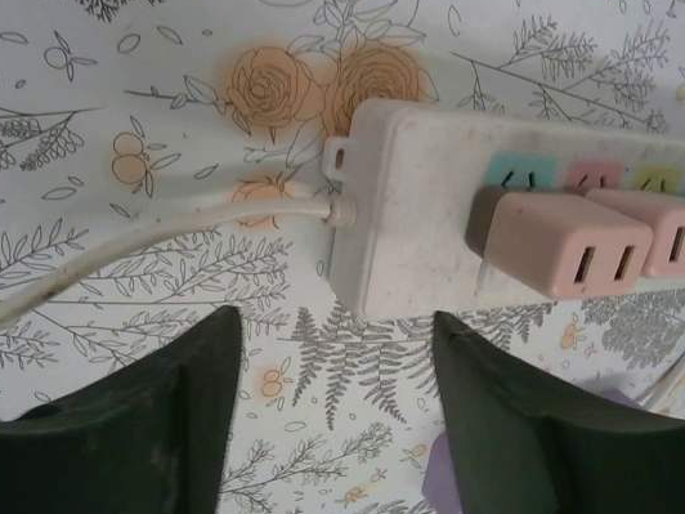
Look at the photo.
<question>Report the depth value at pixel (408,360). Report lengths in mm.</question>
<answer>roughly 248 mm</answer>
<question>Say the depth of pixel (419,170). Report lengths in mm.</question>
<answer>roughly 171 mm</answer>
<question>How far away does pixel (206,104) sit from the point where this was shot, in mm?</question>
<answer>roughly 163 mm</answer>
<question>Let me know how far beyond pixel (236,450) pixel (654,327) sits along the viewing direction. Report lengths in mm.</question>
<answer>roughly 117 mm</answer>
<question>Find out if pixel (368,242) is farther than 310 mm from the camera</question>
<answer>no</answer>
<question>Distance of pixel (121,331) from the lens, in mm?</question>
<answer>roughly 179 mm</answer>
<question>How far is pixel (206,104) from pixel (419,170), in mm?</question>
<answer>roughly 74 mm</answer>
